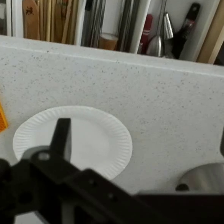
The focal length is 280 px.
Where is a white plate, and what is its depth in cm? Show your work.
Location: (100, 140)
Edge pixels: (20, 125), (132, 150)
Size in pixels = √((132 − 20)² + (150 − 125)²) = 115 px
Physical size ≈ 21.9 cm
Depth = focal length × physical size ÷ size in pixels = 280 × 21.9 ÷ 115 = 53.3 cm
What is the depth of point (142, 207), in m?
0.079
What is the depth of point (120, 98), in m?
0.484
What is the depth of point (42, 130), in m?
0.522
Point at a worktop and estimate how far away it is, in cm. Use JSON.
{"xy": [171, 95], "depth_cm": 47.9}
